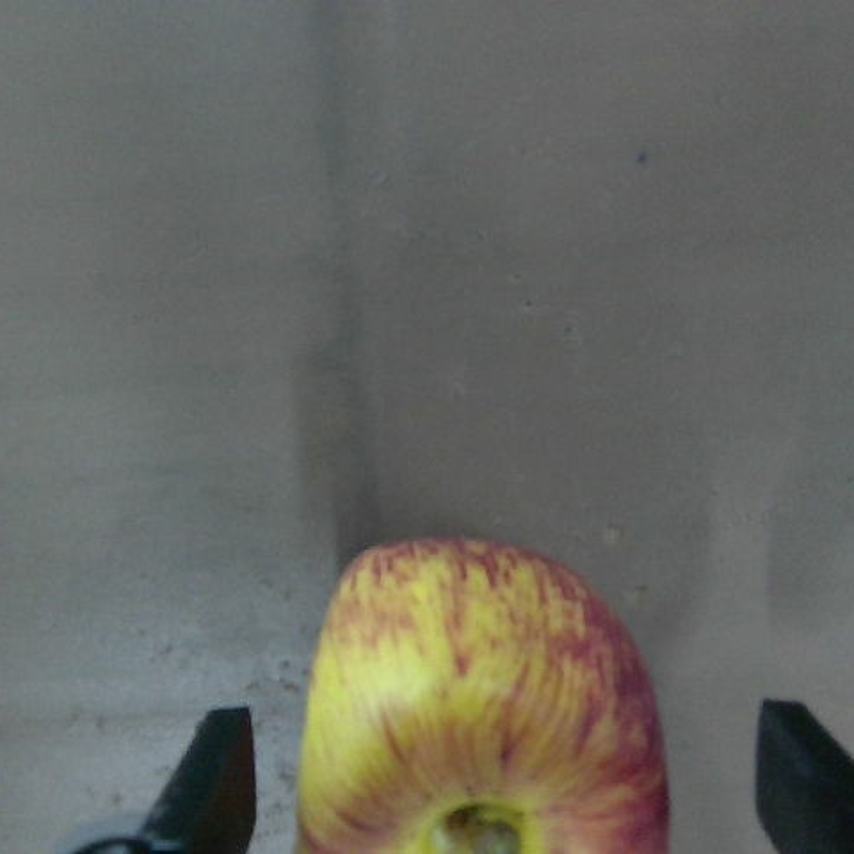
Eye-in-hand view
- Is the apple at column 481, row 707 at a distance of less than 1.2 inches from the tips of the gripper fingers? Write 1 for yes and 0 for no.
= 0
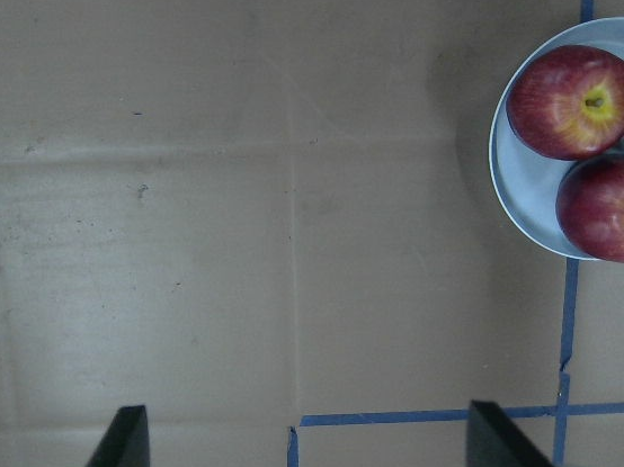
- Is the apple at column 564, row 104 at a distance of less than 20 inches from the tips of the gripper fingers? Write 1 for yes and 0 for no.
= 1
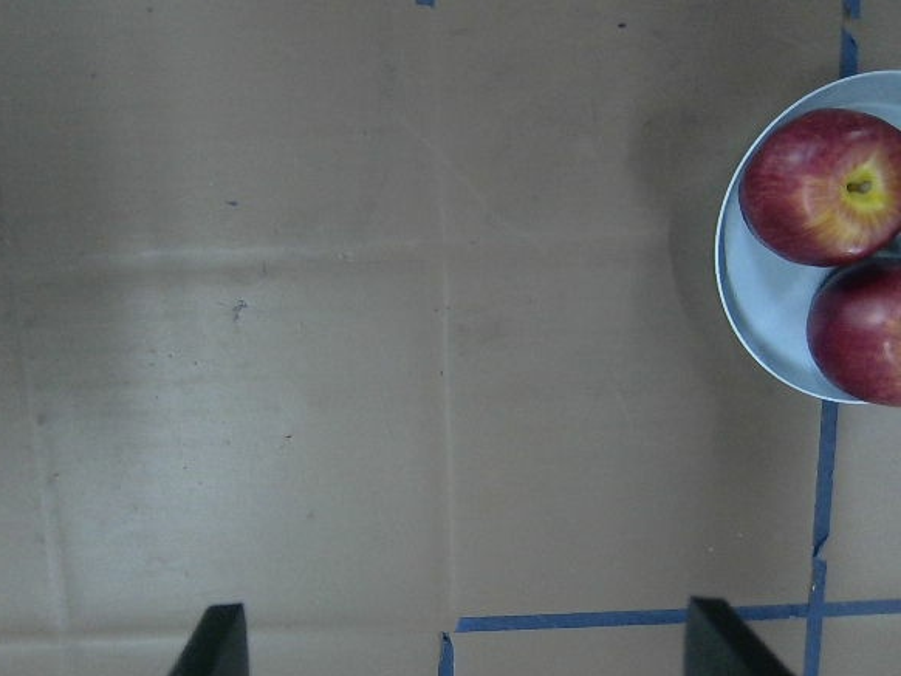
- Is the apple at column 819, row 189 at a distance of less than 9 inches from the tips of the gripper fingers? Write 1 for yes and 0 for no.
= 0
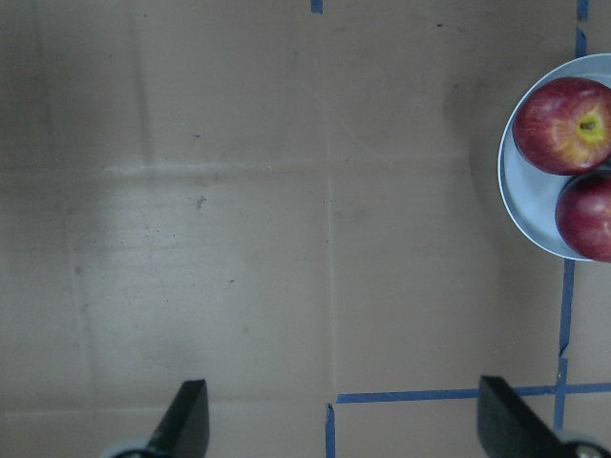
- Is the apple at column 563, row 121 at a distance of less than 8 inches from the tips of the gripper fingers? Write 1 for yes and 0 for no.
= 0
